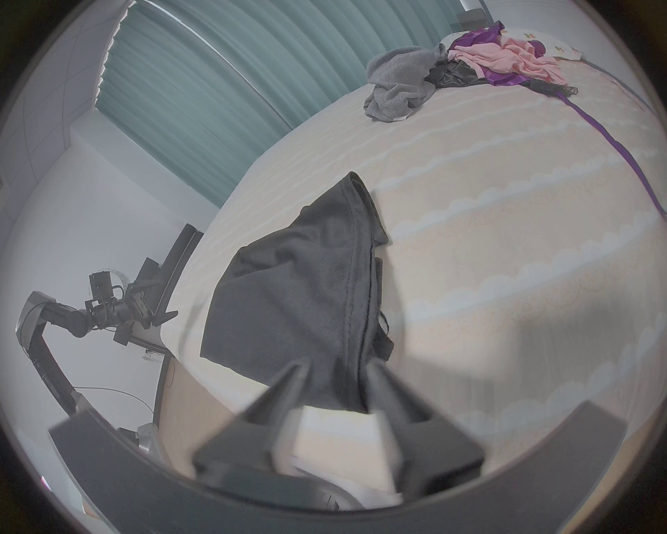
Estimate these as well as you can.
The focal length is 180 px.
Input: what depth is the spot at [367, 197] at
A. 0.08 m
B. 0.18 m
C. 0.12 m
D. 0.27 m
Output: B
Input: The spot at [289, 258] is how far from the spot at [393, 320]?
A. 0.23 m
B. 0.14 m
Output: B
Input: Give me the depth of the spot at [409, 247].
A. 0.14 m
B. 0.30 m
C. 0.21 m
Output: A
Input: Looking at this photo, what's the depth of the spot at [460, 313]?
A. 0.10 m
B. 0.20 m
C. 0.07 m
D. 0.14 m
Output: A
